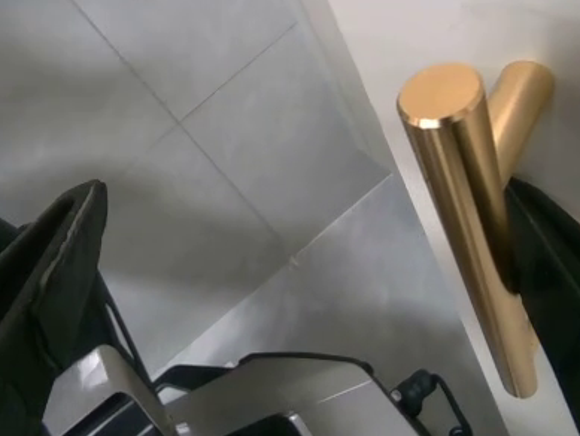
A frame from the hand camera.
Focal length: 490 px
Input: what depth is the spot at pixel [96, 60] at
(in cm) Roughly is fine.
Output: about 53 cm
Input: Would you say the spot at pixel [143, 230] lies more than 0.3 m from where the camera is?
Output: yes
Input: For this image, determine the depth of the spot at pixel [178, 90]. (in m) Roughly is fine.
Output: about 0.60 m
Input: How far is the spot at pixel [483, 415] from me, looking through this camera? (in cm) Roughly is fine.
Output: about 68 cm
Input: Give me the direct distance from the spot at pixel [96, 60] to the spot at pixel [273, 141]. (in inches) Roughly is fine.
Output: about 11 in
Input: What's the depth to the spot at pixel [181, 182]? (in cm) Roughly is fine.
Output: about 69 cm
